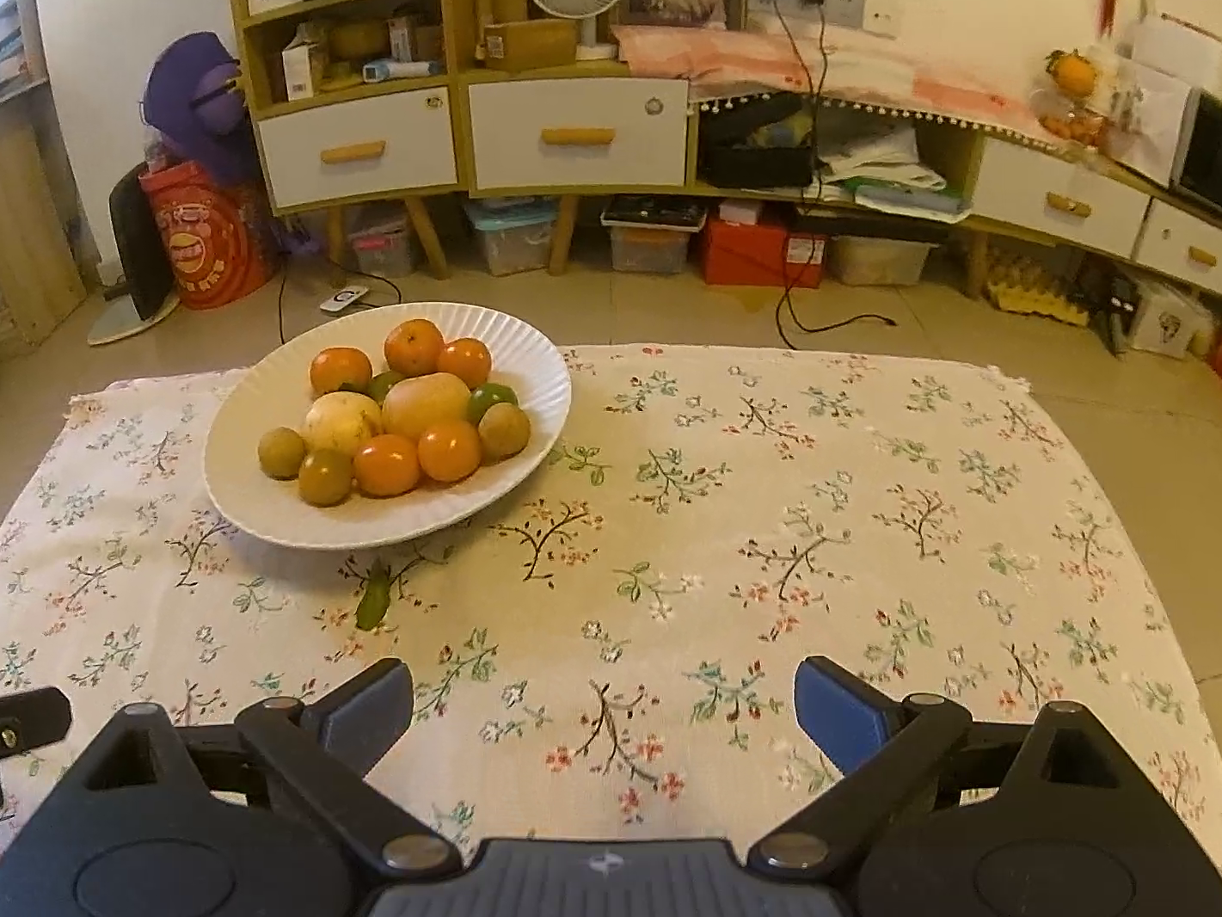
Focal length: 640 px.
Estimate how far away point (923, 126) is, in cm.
95.4
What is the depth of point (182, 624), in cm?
28.2
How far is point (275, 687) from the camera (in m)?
0.263
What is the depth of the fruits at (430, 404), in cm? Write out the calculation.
Real size: about 4.8 cm
Opposite edges: (383, 414), (469, 396)
Size in the image = sqrt((469 - 383)^2 + (414 - 396)^2) = 88 px
Depth = focal length * real size / size in the image = 640 * 4.8 / 88 = 34.9 cm
